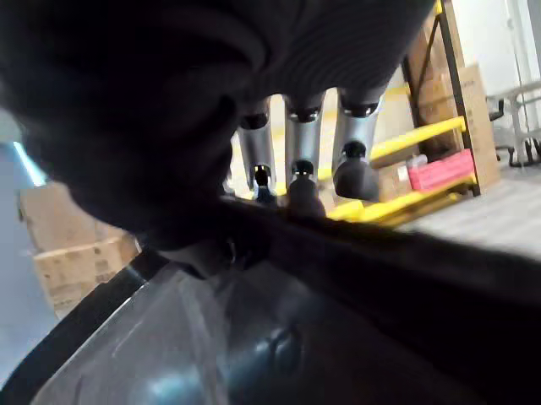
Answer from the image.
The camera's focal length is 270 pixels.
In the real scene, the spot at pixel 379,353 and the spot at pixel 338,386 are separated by 28 mm, point to point.
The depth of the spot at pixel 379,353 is 128 mm.
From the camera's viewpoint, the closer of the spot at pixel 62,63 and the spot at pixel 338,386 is the spot at pixel 62,63.
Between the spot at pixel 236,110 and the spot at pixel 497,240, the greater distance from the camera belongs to the spot at pixel 497,240.
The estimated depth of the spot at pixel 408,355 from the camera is 121 mm.
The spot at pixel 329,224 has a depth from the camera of 102 mm.
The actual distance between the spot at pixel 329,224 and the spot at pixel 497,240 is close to 1434 mm.
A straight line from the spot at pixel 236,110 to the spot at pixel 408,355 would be 131 mm long.
